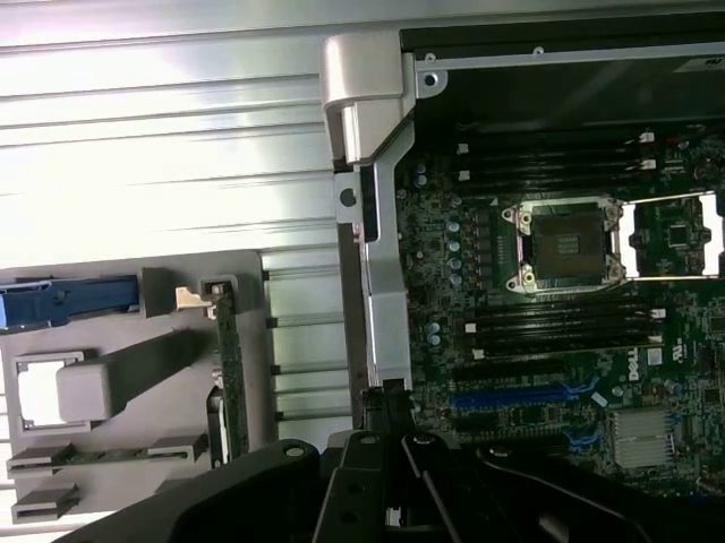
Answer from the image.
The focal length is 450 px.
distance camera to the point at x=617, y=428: 354 millimetres
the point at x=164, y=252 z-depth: 368 millimetres
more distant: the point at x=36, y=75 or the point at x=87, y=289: the point at x=36, y=75
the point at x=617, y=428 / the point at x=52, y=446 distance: 459 millimetres
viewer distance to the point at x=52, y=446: 361 millimetres
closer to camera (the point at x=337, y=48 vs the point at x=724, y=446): the point at x=337, y=48
